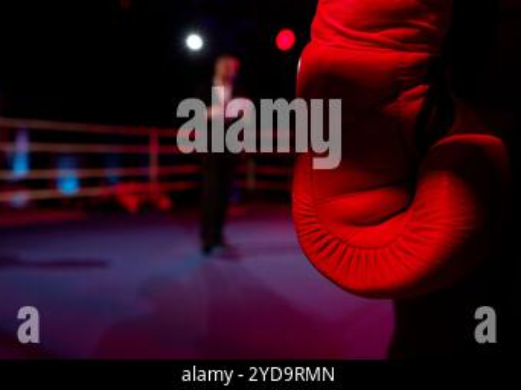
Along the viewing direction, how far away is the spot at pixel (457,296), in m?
1.656 meters
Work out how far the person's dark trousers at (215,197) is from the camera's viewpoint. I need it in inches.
179.5 inches
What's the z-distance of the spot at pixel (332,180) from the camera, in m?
1.453 meters
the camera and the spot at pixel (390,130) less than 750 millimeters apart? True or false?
false
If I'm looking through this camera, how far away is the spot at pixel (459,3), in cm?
155.4 centimeters
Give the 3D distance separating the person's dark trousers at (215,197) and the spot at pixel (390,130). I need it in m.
3.272 meters
